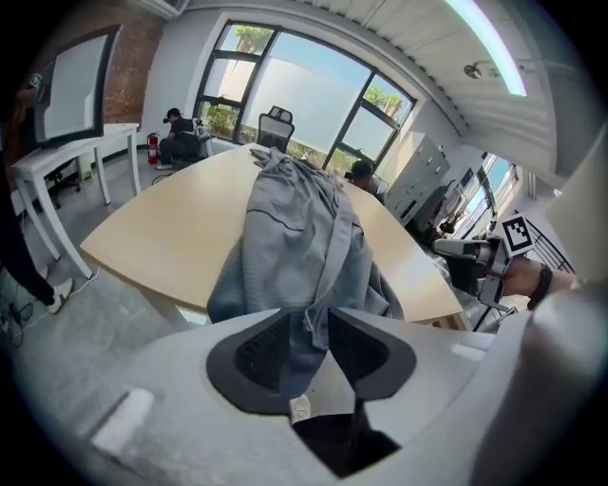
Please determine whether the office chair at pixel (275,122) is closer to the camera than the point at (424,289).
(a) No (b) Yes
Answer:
(a) No
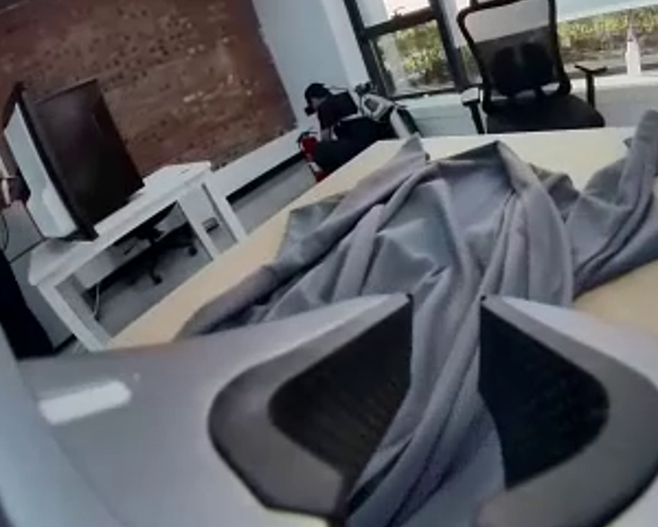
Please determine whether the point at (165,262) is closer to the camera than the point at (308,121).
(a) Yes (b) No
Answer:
(a) Yes
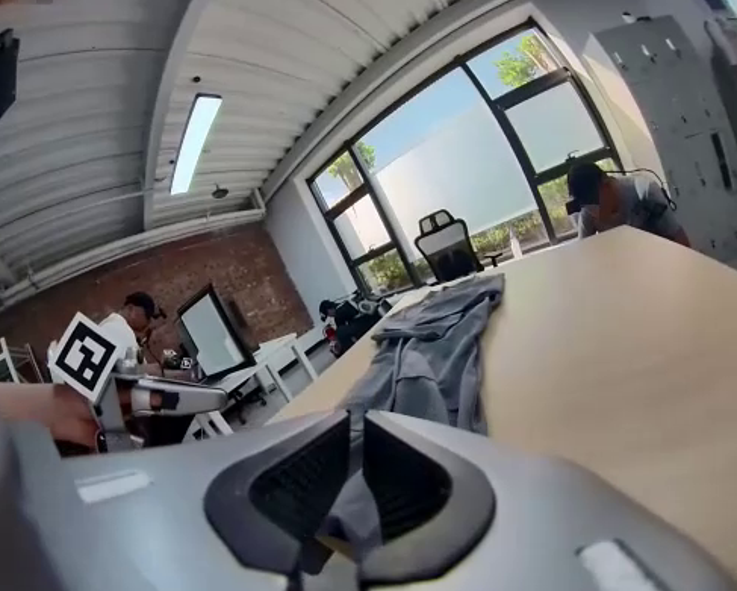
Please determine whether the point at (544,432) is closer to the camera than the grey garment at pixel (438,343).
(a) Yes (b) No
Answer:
(a) Yes
